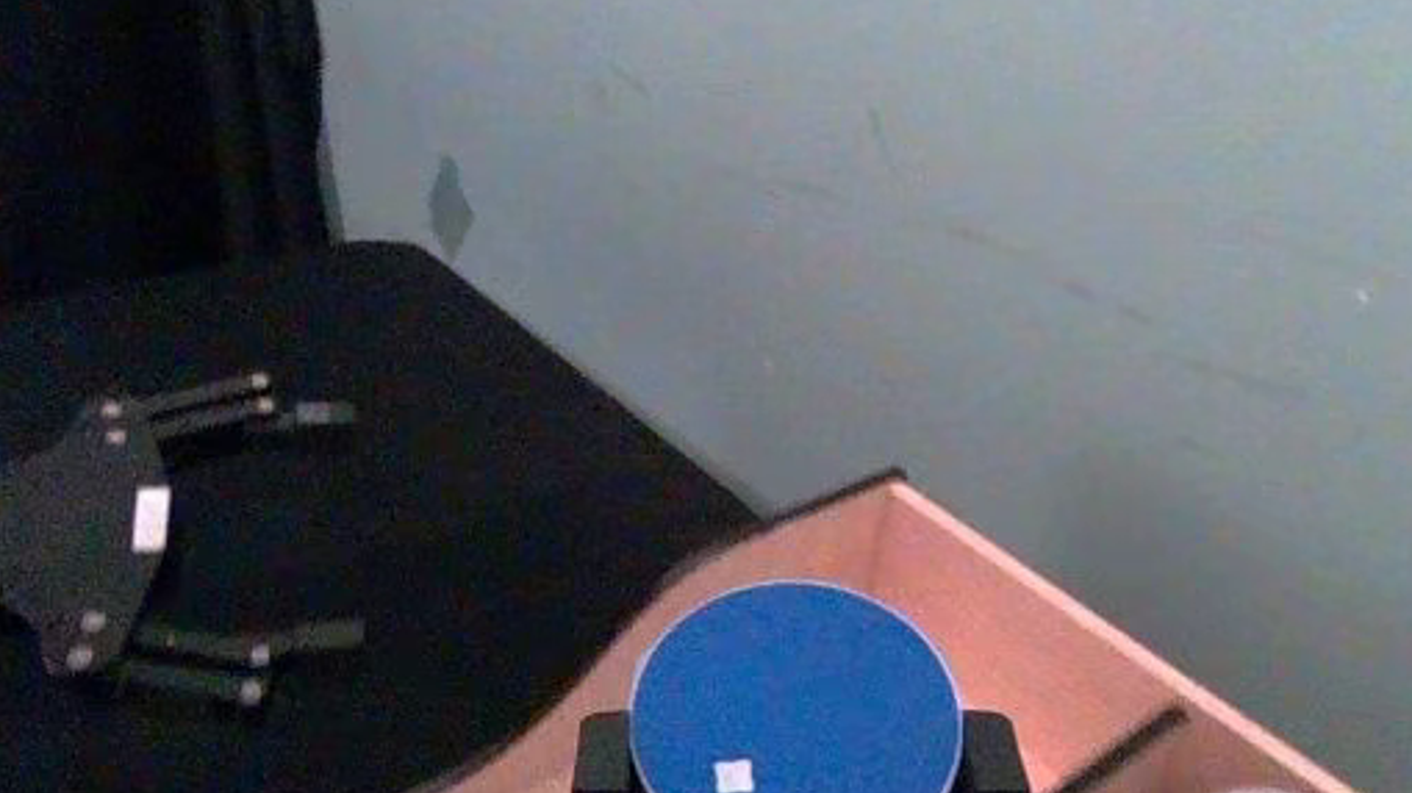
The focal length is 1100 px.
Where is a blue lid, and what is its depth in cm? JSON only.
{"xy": [791, 708], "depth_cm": 15.0}
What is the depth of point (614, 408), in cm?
63.1
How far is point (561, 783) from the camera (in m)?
0.30
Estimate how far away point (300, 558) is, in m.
0.50
